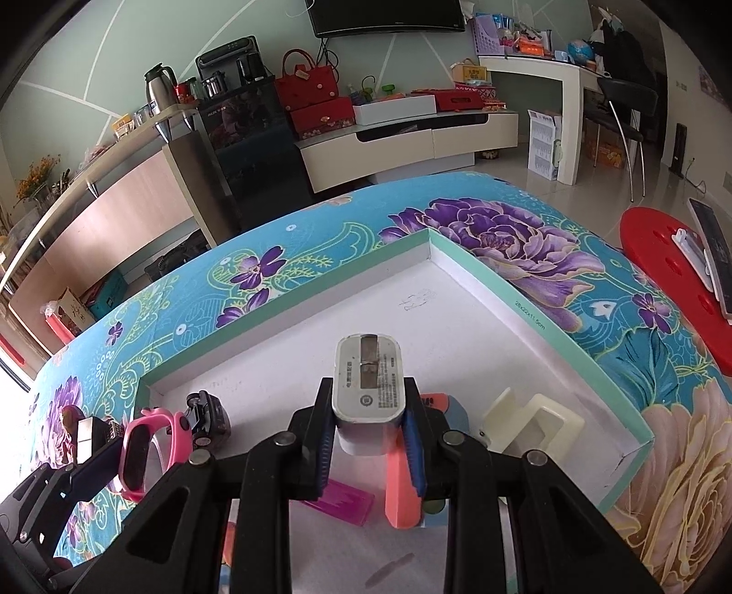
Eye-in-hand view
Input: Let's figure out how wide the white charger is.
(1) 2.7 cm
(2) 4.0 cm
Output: 1
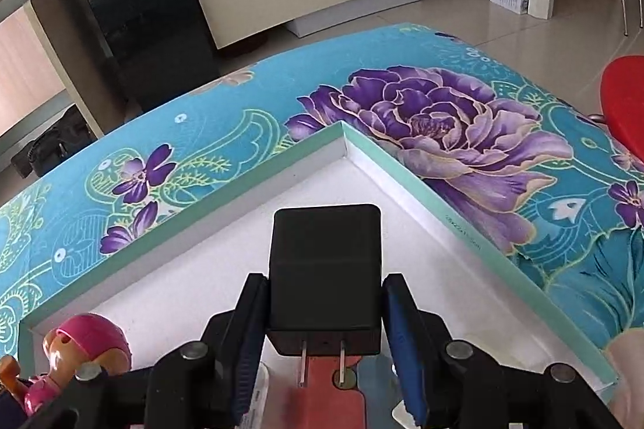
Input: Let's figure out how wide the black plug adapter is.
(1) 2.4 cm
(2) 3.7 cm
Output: 2
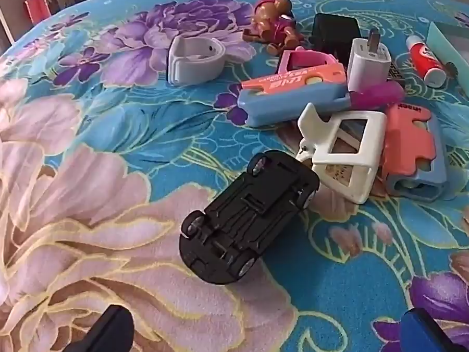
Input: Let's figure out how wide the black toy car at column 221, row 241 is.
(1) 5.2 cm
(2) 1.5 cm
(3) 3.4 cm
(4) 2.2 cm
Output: 3
